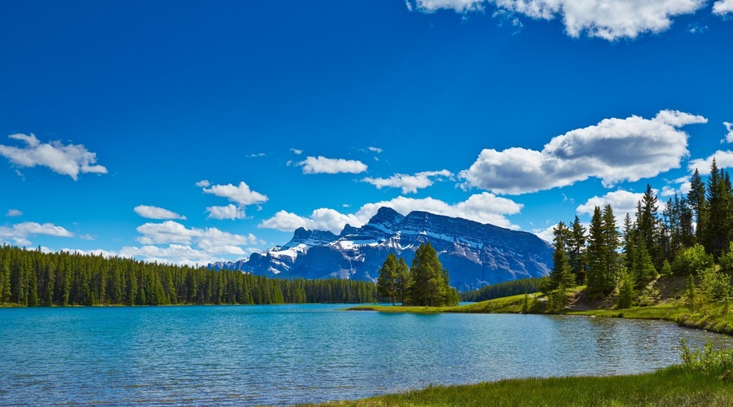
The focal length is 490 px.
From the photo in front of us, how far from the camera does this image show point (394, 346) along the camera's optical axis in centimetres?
5356

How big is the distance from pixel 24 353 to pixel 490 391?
4599 cm

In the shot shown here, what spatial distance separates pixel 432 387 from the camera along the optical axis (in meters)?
28.6

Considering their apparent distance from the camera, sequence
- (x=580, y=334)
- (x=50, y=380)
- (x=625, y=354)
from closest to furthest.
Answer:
(x=50, y=380) → (x=625, y=354) → (x=580, y=334)

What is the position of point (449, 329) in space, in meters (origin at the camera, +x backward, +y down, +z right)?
(-74.44, 19.00, 12.48)

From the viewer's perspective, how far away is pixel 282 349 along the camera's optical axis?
5162 cm

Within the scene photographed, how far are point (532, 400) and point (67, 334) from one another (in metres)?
69.4

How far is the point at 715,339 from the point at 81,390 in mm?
59412

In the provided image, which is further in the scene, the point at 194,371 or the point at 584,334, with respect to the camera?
the point at 584,334

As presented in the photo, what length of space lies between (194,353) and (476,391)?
32995 millimetres

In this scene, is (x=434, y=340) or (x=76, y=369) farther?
(x=434, y=340)

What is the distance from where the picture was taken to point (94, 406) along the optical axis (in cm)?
2698

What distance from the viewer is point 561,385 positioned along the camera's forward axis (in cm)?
2670

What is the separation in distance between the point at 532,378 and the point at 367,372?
485 inches

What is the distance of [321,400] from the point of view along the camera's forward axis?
28328mm

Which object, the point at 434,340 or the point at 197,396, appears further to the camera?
the point at 434,340

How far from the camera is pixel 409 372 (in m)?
37.2

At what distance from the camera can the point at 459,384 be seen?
103 feet

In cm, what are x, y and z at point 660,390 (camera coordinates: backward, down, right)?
(-2261, 857, 1350)

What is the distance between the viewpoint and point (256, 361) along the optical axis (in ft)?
142

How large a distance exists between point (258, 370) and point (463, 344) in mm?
24805

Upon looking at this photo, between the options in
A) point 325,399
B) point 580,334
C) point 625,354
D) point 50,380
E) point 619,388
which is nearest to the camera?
point 619,388

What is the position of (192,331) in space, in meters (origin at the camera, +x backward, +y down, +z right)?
(-77.12, 20.07, -27.20)
